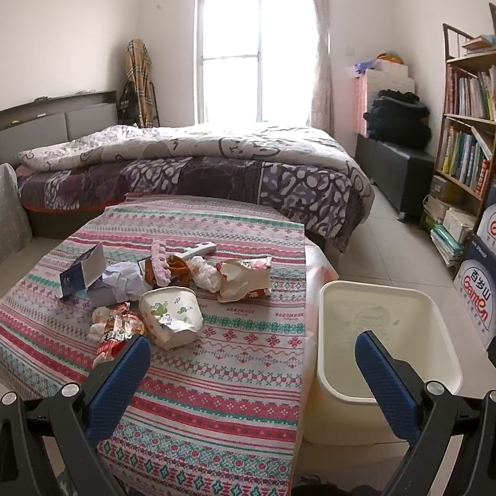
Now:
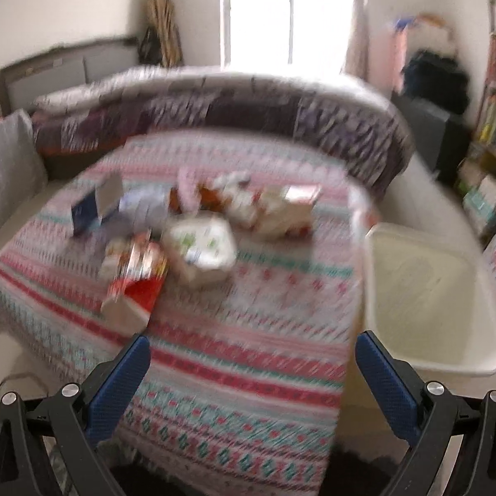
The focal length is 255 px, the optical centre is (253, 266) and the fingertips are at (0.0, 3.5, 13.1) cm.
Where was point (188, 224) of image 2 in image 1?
[161, 294]
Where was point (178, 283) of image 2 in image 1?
[155, 344]
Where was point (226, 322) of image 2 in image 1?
[196, 375]
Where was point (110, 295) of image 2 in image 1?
[99, 354]
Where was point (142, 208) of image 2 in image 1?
[121, 280]
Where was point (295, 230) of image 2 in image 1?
[254, 293]
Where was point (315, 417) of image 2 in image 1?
[273, 449]
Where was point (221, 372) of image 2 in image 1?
[193, 416]
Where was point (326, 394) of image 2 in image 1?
[282, 430]
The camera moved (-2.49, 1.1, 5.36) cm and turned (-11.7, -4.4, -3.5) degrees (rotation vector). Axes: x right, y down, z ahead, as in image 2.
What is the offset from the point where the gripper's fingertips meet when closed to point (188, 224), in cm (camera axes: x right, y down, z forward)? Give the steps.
Same point in image 1: (161, 294)
Lens distortion: too large to triangulate
Depth ≈ 28.8 cm
Right of the camera ≈ -7.5 cm
Down from the camera ≈ -4.8 cm
Offset = (right, down, depth) − fingertips = (-7.5, -4.8, 28.8) − (0.0, 3.5, 13.1) = (-7.5, -8.3, 15.7) cm
Between the fingers? no
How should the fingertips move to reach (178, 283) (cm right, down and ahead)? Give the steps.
Same point in image 1: (155, 344)
Lens distortion: too large to triangulate
Depth ≈ 28.0 cm
Right of the camera ≈ -8.5 cm
Down from the camera ≈ 2.0 cm
Offset = (right, down, depth) − fingertips = (-8.5, 2.0, 28.0) − (0.0, 3.5, 13.1) = (-8.5, -1.5, 14.9) cm
Between the fingers? no
